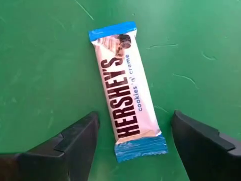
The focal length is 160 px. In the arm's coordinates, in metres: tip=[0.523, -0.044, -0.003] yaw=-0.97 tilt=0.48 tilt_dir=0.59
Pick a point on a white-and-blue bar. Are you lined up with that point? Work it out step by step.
White-and-blue bar: at (126, 90)
Spot straight below the gripper: (136, 118)
Gap right in the image ~ -0.008 m
Gap up in the image ~ 0.017 m
Image right, in the arm's axes = (cos(yaw), sin(yaw)) = (cos(-0.97), sin(-0.97)) = (0.565, -0.825)
Image up, in the arm's axes = (-sin(yaw), cos(yaw)) = (0.825, 0.565)
Move = gap right * image right + gap up * image up = -0.008 * (0.565, -0.825) + 0.017 * (0.825, 0.565) = (0.010, 0.016) m
Goal = tip + move = (0.523, -0.044) + (0.010, 0.016) = (0.533, -0.028) m
Length of the move = sqrt(0.010**2 + 0.016**2) = 0.019 m
Lined up (within 0.02 m)? 0.019 < 0.02, so yes
